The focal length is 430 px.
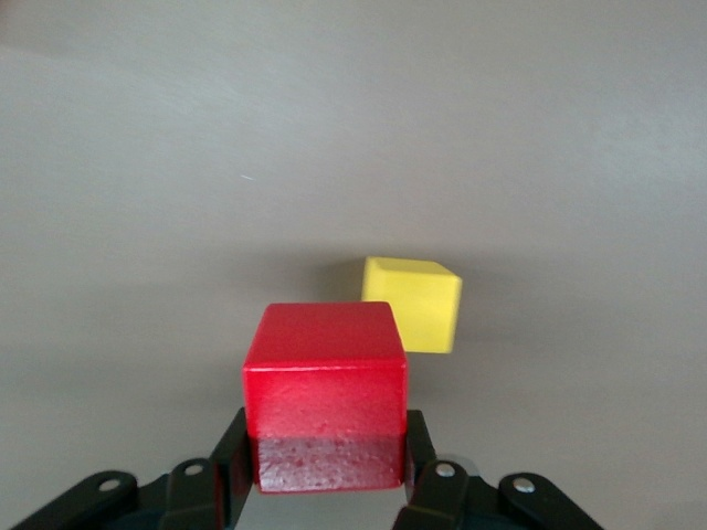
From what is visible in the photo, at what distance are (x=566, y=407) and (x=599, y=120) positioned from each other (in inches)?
8.58

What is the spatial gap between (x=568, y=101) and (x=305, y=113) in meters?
0.176

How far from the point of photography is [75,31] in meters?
0.248

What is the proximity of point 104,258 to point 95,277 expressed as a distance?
14 mm

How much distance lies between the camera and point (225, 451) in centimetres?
12.6

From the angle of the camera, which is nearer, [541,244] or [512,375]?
[541,244]

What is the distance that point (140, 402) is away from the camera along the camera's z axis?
303 millimetres

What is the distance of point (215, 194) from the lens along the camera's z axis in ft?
0.905

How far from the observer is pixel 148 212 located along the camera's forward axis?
274mm

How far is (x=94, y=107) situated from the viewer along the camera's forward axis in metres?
0.257

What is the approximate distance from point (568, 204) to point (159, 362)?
30.8cm

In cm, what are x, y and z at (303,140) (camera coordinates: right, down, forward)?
(-3.4, -8.3, 27.4)

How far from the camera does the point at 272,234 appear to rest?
0.285 metres

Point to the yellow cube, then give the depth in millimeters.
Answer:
[411, 304], 255 millimeters

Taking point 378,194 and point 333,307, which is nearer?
point 333,307

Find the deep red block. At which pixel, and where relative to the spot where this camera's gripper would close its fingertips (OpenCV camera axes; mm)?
(325, 385), offset (1, -27, -34)

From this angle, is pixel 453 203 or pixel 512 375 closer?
pixel 453 203

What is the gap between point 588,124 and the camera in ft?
0.951

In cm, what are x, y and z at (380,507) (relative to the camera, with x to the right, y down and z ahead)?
(1.9, 19.1, 34.2)
